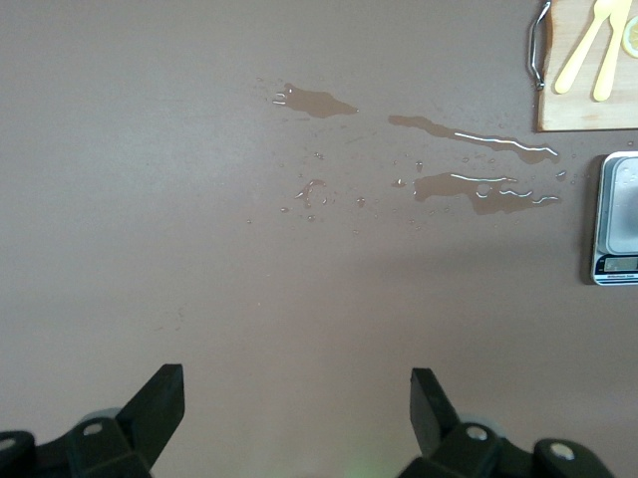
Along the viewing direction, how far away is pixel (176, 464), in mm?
About 676 millimeters.
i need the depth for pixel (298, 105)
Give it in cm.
About 56.2 centimeters.
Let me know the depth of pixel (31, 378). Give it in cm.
About 64.1 centimeters.
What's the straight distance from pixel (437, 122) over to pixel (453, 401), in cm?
About 46.0 centimeters.
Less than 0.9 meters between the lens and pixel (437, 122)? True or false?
True.
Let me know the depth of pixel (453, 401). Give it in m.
About 0.656 meters.
